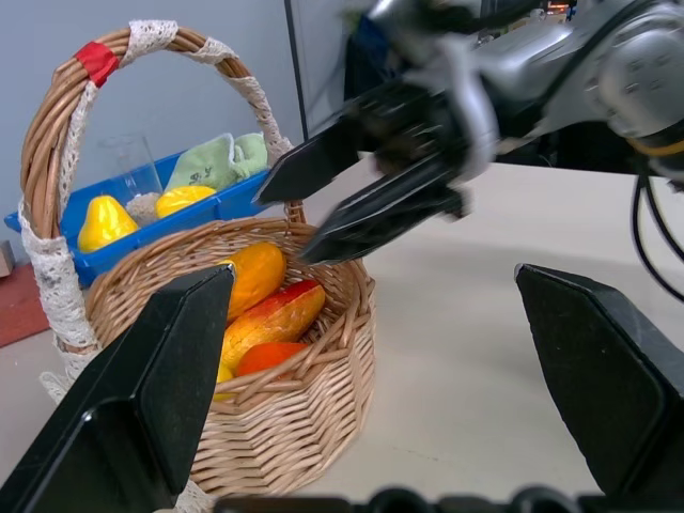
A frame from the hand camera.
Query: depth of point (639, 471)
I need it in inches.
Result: 2.5 in
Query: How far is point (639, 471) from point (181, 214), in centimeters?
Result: 51.8 cm
